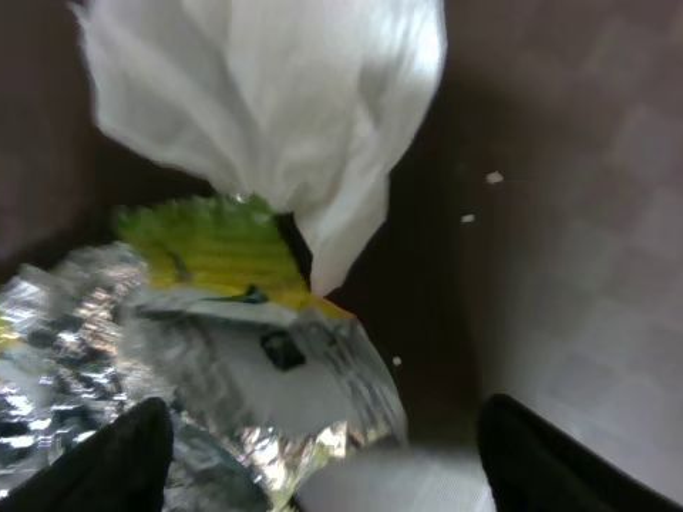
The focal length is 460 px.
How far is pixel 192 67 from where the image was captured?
3.68 inches

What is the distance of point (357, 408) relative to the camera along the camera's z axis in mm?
101

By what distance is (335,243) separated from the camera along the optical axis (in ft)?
0.317

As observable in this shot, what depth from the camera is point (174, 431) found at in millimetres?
100

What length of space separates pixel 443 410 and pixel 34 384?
91 millimetres

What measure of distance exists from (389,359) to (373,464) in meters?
0.025

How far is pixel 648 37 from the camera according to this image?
0.090 meters

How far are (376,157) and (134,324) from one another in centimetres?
6.3

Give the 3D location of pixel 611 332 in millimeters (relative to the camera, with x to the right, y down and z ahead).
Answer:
(56, 16, 97)

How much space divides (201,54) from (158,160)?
0.93 inches

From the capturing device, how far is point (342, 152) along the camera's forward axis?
0.307 ft

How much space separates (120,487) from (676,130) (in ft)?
0.392

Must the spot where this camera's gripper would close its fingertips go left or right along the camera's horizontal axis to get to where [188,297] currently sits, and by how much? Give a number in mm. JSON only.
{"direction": "left", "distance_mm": 29}

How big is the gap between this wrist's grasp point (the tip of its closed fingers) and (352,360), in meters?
0.014

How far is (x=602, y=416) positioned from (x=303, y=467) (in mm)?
65

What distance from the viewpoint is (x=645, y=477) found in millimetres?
101

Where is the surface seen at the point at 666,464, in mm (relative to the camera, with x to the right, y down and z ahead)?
(69, 45, 100)

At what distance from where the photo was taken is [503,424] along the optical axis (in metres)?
0.085

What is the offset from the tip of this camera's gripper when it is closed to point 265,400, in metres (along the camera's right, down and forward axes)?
(-0.012, -0.002, 0.005)

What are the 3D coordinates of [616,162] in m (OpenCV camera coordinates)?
(0.055, -0.019, 0.093)

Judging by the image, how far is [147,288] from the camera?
0.099 meters
